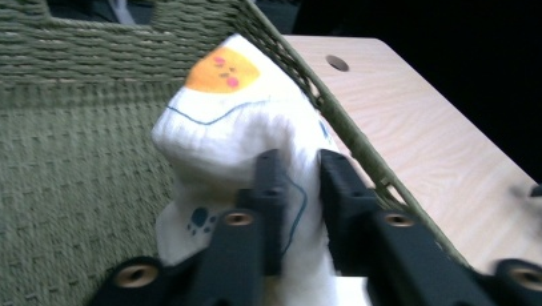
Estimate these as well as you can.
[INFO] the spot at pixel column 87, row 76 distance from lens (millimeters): 282
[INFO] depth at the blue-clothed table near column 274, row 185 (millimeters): not in frame
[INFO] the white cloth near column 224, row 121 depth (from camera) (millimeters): 122
